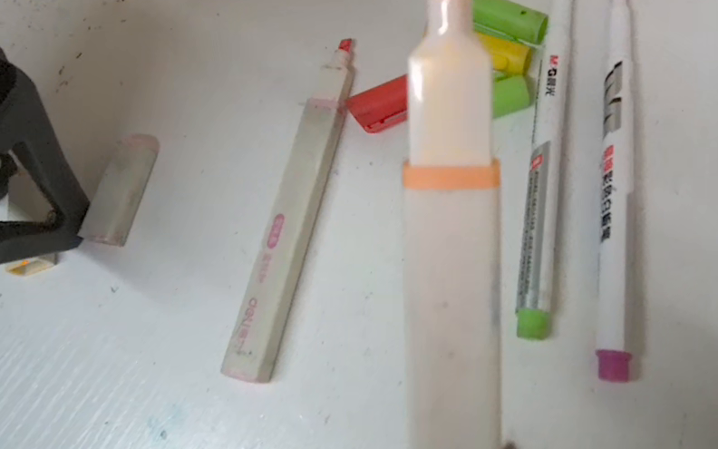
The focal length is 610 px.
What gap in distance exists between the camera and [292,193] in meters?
0.221

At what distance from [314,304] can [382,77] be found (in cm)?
8.3

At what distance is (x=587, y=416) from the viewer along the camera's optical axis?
0.587ft

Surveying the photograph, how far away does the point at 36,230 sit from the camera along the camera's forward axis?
0.230m

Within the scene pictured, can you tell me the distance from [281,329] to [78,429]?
0.248 ft

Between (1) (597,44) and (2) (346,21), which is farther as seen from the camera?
(2) (346,21)

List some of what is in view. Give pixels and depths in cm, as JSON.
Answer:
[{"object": "uncapped orange-tipped pen", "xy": [451, 239], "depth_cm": 8.1}]

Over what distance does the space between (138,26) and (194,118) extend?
0.055 metres

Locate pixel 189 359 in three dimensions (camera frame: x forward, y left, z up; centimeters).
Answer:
(22.4, 5.4, -4.1)

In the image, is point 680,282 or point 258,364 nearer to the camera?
point 680,282

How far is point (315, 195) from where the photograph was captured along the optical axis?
22.0 centimetres

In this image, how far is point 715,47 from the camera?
0.639 feet

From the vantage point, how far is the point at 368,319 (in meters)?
0.208

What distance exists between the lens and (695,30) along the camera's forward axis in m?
0.198

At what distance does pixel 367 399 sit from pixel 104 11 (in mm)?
199

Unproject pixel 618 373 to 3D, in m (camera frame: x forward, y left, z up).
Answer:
(0.173, -0.076, -0.040)

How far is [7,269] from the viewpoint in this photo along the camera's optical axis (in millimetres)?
255

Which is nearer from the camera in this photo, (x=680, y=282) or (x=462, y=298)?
(x=462, y=298)
